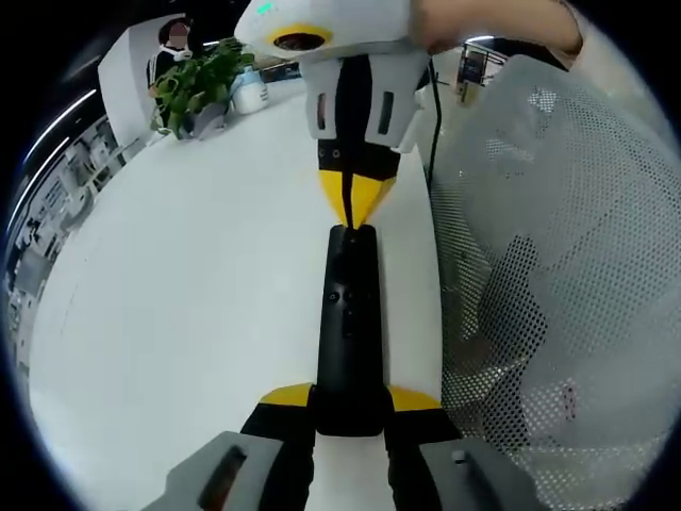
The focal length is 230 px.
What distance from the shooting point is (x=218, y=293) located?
0.16 metres

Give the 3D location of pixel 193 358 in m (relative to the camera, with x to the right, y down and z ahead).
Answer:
(-0.123, 0.065, 0.133)

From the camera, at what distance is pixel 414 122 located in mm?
99

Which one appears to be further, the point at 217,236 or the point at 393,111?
the point at 217,236

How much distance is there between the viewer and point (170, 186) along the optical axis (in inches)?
10.85

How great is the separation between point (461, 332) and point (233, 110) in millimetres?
784

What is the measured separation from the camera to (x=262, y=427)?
6.3 cm

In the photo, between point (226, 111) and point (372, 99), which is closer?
point (372, 99)

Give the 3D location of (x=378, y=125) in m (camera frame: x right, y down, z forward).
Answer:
(0.015, -0.086, 0.108)

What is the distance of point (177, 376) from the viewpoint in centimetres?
12.3

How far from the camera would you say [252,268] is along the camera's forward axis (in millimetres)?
177

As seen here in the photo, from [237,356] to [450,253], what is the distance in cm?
19.3

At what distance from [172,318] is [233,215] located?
4.99 inches

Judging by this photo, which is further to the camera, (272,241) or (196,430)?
(272,241)

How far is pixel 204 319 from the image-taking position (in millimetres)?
151

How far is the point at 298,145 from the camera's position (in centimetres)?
30.7

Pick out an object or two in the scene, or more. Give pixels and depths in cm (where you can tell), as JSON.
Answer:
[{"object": "white mesh sleeve", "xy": [564, 266]}, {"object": "green potted plant", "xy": [197, 82]}, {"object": "round white table", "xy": [181, 287], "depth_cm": 16.6}]

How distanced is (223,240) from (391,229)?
6.43 inches
